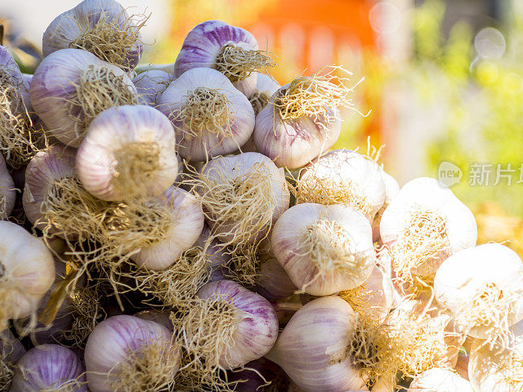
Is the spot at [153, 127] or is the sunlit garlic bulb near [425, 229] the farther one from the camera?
The sunlit garlic bulb near [425, 229].
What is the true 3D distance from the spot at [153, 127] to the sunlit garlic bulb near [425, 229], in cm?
Approx. 14.9 cm.
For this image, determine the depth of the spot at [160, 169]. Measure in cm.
Approx. 30.6 cm.
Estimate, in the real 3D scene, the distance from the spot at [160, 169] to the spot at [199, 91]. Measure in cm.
Approx. 6.3 cm.
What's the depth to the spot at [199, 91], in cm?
Approx. 35.5 cm.
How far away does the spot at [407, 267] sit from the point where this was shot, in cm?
Approx. 36.8 cm.
